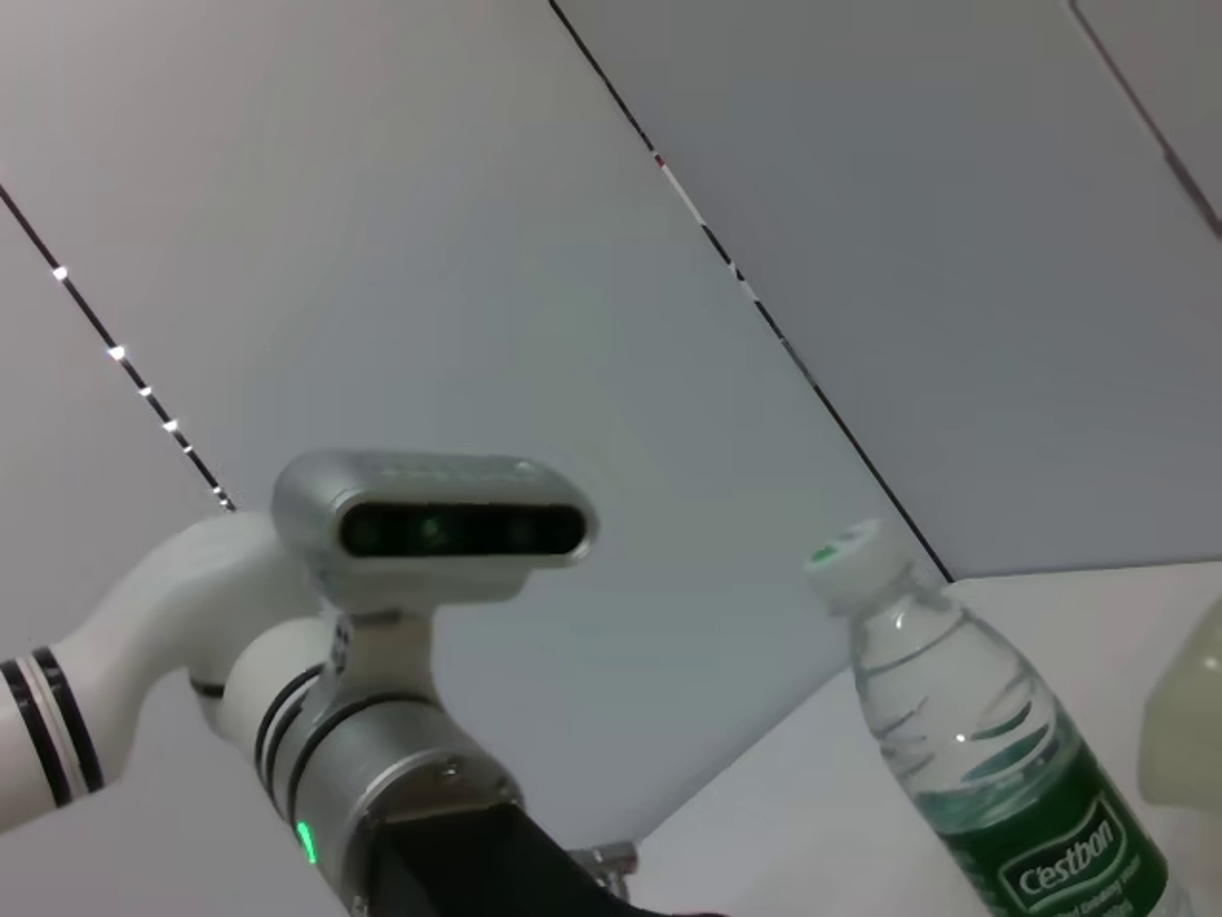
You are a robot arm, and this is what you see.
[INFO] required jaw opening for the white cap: 2.3 cm
